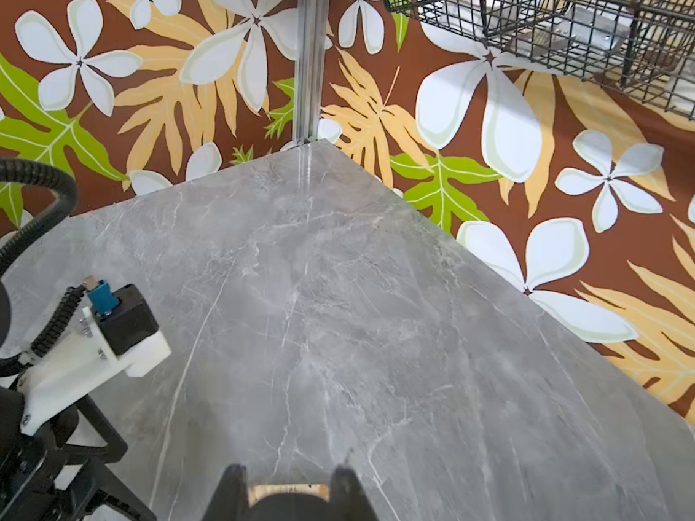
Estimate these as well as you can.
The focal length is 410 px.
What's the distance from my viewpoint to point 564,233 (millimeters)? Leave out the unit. 519
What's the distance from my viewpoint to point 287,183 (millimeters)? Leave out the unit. 669
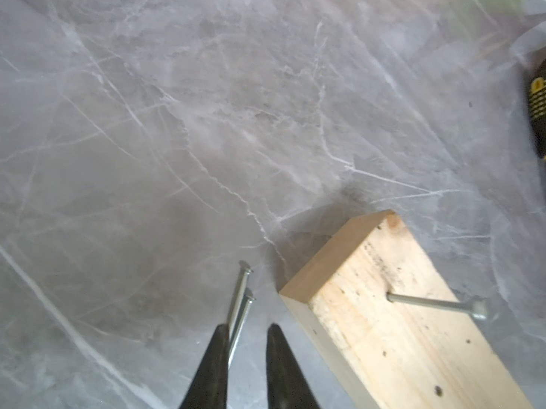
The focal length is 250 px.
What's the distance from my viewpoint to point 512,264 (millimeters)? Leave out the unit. 253
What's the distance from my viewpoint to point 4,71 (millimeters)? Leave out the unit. 128
